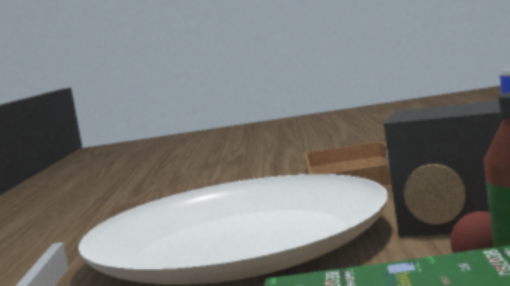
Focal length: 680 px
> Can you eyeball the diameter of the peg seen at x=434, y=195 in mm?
Approximately 49 millimetres
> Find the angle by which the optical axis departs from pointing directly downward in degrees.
Approximately 81°
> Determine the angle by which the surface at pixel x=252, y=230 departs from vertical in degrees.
Approximately 90°
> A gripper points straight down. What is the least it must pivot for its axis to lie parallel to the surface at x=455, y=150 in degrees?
Approximately 0°
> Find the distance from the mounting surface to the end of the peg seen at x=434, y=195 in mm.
Approximately 6 millimetres
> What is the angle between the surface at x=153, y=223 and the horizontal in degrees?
Approximately 29°
